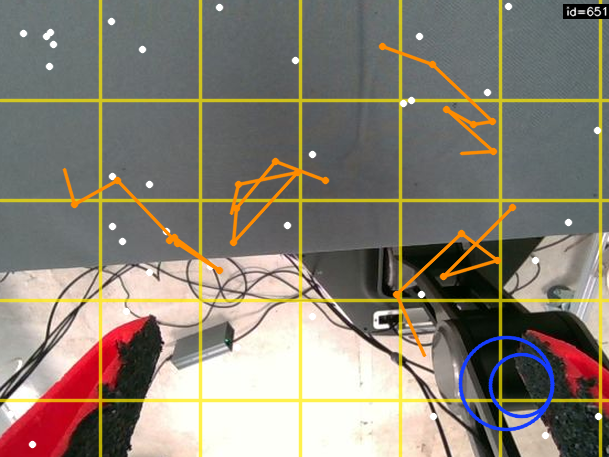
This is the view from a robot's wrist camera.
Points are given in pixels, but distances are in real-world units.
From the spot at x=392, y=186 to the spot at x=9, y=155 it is 0.202 m.
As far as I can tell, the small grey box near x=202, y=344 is 1.404 m from the camera.
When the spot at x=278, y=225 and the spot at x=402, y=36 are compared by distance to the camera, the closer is the spot at x=402, y=36.
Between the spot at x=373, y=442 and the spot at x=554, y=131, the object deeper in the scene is the spot at x=373, y=442.
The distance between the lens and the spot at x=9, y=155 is 0.219 m.
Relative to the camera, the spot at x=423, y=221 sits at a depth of 0.250 m.
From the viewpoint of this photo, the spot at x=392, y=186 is 0.238 m away.
